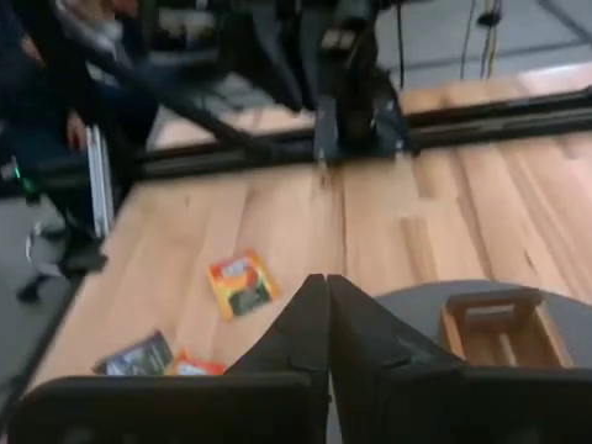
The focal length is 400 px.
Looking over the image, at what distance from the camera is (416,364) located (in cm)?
6.1

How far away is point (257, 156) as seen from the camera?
0.59m

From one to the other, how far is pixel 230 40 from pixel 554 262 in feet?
1.21

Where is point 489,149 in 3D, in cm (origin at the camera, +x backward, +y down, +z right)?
(-54.3, -9.7, 26.0)

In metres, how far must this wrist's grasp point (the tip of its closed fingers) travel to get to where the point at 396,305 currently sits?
0.31

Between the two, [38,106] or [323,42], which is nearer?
[323,42]

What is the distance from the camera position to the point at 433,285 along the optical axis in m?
0.41

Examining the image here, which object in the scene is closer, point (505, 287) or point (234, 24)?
point (234, 24)

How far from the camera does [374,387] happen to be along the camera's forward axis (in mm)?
65

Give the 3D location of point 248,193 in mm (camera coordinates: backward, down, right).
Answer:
(-572, -41, -68)

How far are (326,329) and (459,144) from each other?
549 millimetres

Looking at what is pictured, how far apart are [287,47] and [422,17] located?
320.0 cm

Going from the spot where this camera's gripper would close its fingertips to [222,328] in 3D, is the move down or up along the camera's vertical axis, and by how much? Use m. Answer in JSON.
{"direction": "down", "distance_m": 0.092}

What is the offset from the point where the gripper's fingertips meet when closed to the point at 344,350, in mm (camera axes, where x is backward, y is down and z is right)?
(27, 7, 1)

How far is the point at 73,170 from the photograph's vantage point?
0.68m

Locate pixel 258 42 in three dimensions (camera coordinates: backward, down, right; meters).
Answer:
(-0.279, -0.125, -0.026)

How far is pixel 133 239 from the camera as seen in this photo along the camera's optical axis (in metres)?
0.55

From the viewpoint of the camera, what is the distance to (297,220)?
1.681 ft

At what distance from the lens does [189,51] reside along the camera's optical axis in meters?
0.29

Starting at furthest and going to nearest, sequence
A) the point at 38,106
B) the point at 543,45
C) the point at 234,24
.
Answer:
the point at 543,45 > the point at 38,106 > the point at 234,24

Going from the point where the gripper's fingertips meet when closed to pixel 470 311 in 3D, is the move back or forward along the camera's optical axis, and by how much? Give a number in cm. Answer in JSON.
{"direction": "forward", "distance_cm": 22.8}

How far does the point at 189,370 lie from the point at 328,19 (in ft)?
1.07

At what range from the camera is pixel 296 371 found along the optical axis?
2.28 inches

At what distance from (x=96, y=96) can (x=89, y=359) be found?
1.125ft

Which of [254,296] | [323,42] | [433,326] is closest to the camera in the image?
[323,42]

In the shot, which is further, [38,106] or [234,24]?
[38,106]

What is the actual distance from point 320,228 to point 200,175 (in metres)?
0.24
